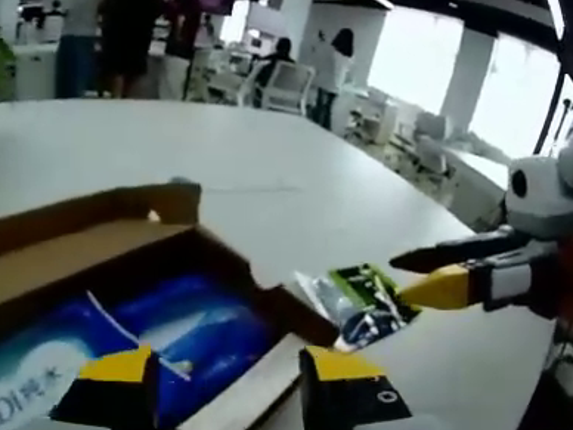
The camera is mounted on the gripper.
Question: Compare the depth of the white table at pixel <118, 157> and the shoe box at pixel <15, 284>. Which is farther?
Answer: It's the white table.

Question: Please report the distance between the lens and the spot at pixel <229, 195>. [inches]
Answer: Estimated at 20.3 in.

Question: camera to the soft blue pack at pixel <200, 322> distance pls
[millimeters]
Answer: The depth is 213 mm.

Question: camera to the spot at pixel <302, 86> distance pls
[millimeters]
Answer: It's 3067 mm away.

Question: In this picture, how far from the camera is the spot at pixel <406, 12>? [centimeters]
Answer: Around 465.9 cm.

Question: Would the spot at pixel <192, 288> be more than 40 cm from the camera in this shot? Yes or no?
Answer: no

